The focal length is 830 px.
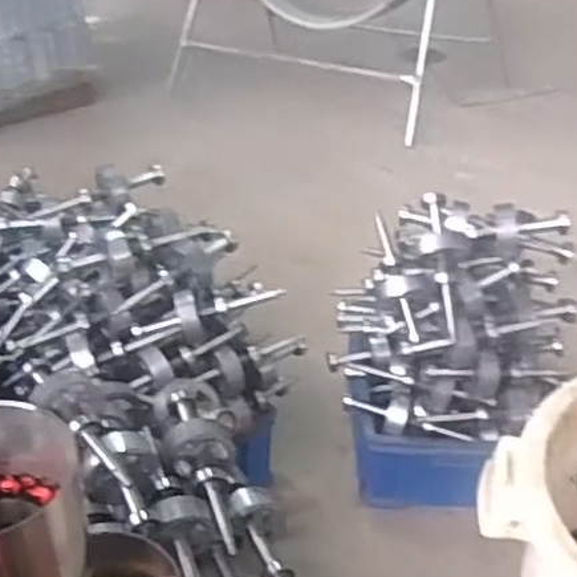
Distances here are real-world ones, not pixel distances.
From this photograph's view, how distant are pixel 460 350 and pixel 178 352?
1.289ft

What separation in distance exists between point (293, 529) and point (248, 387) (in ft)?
0.85

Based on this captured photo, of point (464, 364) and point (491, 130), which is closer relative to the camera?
point (464, 364)

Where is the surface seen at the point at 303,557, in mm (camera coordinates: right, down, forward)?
(21, 401, 1221)

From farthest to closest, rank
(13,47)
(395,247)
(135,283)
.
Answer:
(13,47) > (395,247) > (135,283)

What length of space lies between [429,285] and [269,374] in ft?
0.86

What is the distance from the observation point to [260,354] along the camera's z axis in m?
1.19

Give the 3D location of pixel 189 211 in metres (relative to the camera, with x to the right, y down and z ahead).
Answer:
(-0.275, -0.207, 2.257)

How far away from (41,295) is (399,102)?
1934mm

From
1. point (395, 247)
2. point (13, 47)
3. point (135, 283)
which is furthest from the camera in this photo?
point (13, 47)

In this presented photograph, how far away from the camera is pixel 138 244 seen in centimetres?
112.4

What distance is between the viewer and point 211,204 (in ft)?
7.59

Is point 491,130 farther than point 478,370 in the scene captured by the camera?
Yes

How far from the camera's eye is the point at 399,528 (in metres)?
1.28

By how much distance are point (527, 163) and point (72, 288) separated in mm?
1704

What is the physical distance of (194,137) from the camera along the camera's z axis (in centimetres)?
275.2

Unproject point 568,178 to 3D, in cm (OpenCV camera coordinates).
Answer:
(74.6, -29.1, 243.1)

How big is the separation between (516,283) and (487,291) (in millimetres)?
52

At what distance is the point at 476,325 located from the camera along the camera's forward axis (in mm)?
1213

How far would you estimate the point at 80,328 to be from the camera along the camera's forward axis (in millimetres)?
1088

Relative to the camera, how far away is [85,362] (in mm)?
1060

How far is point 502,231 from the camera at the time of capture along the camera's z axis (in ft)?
4.11
